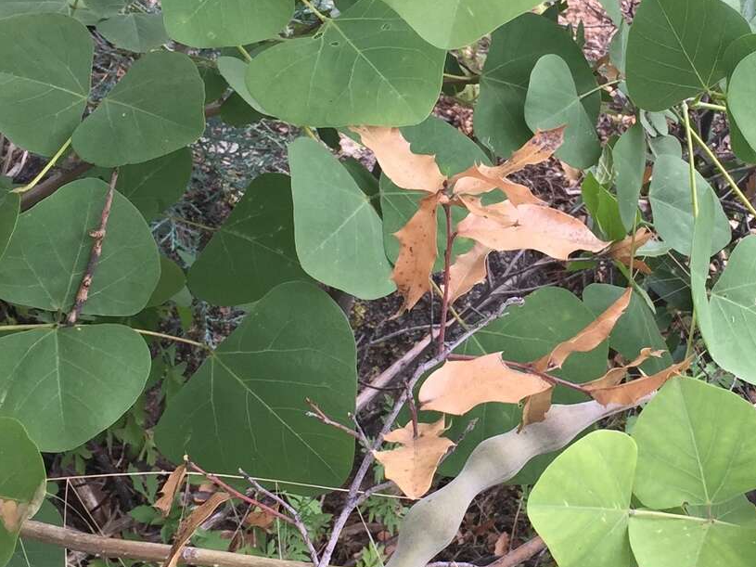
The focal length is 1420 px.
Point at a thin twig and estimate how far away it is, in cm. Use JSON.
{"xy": [93, 253], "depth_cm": 52.0}
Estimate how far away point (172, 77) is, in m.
0.517
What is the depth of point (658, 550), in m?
0.437
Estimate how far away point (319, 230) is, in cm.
49.5
